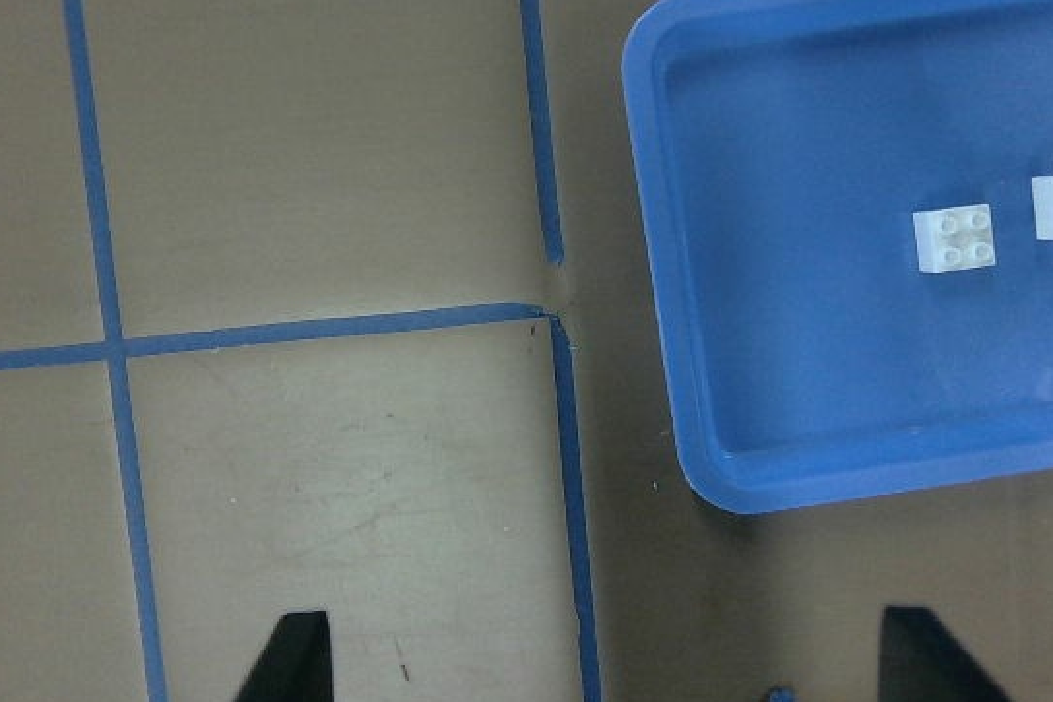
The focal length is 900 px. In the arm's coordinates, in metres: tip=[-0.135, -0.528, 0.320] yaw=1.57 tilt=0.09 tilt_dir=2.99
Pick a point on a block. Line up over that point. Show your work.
Block: at (951, 235)
Going straight down, the gripper lands at: (561, 387)
Error right in the image ~ 0.202 m
Error up in the image ~ 0.077 m
Image right, in the arm's axes = (cos(yaw), sin(yaw)) = (cos(1.57), sin(1.57)) = (0.001, 1.000)
Image up, in the arm's axes = (-sin(yaw), cos(yaw)) = (-1.000, 0.001)
Move = error right * image right + error up * image up = 0.202 * (0.001, 1.000) + 0.077 * (-1.000, 0.001) = (-0.077, 0.202) m
New position = tip + move = (-0.135, -0.528) + (-0.077, 0.202) = (-0.212, -0.326) m
Distance to move = sqrt((-0.077)**2 + 0.202**2) = 0.216 m
Lined up already (within 0.02 m)? 0.216 >= 0.02, so no
